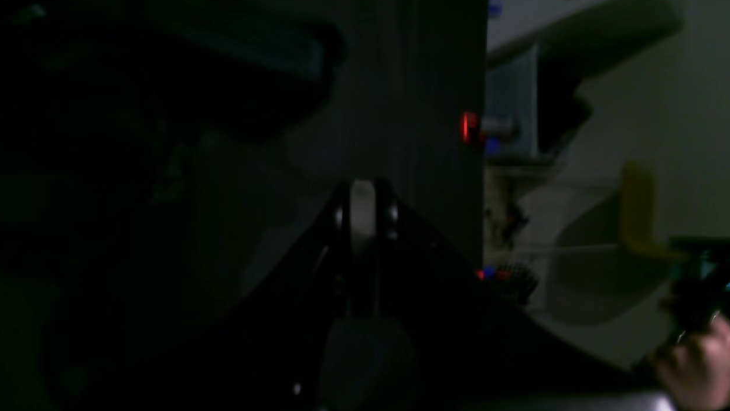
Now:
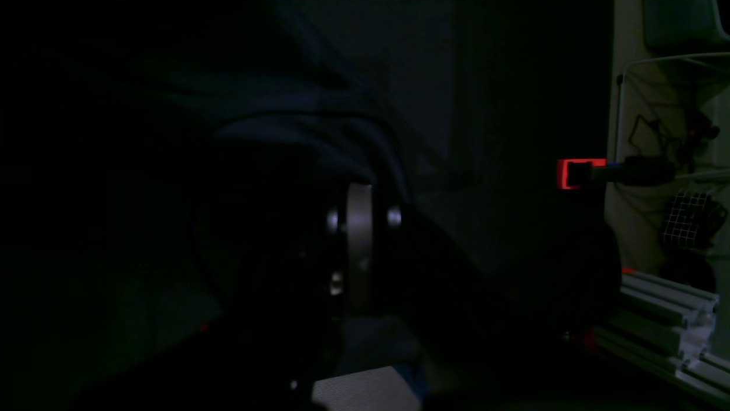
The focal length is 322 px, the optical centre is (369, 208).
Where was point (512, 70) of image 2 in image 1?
[431, 215]
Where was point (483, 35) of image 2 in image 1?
[415, 194]
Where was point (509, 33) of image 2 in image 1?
[429, 192]
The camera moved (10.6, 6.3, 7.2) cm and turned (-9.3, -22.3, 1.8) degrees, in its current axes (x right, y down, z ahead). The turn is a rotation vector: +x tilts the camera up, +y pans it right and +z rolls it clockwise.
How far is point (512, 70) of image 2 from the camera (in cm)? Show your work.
In image 1: (431, 215)
Lens distortion: small
With the camera's turn undone = (431, 215) rotated by (9.3, 22.3, -1.8) degrees = (581, 154)
Shift in y = 154 − 70 = 84 px
Pixels from centre = 154 − 208 = -54 px
Depth = (focal length × move down − pixels from centre × move ahead) / shift = (322 × 6.3 − (-54) × 7.2) / 84 = (2028.6 − (-388.8)) / 84 = 2417.4 / 84 = 28.8 cm
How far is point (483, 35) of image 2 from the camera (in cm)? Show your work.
In image 1: (415, 194)
Lens distortion: small
With the camera's turn undone = (415, 194) rotated by (9.3, 22.3, -1.8) degrees = (560, 130)
Shift in y = 130 − 35 = 95 px
Pixels from centre = 130 − 208 = -78 px
Depth = (focal length × move down − pixels from centre × move ahead) / shift = (322 × 6.3 − (-78) × 7.2) / 95 = (2028.6 − (-561.6)) / 95 = 2590.2 / 95 = 27.3 cm
